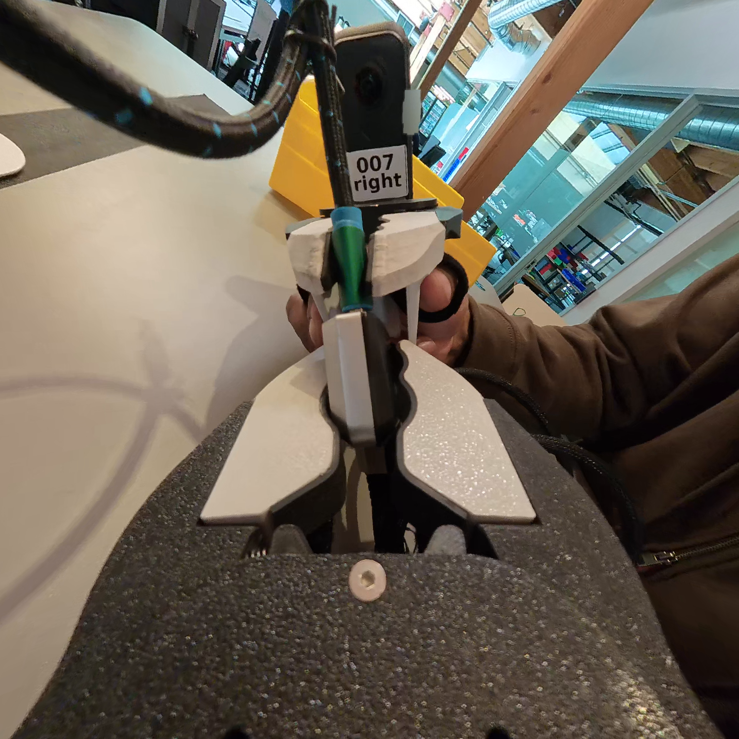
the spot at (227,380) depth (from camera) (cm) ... 18
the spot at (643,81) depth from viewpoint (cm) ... 267
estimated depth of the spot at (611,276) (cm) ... 226
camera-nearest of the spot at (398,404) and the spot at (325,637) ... spot at (325,637)
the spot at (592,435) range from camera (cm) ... 36
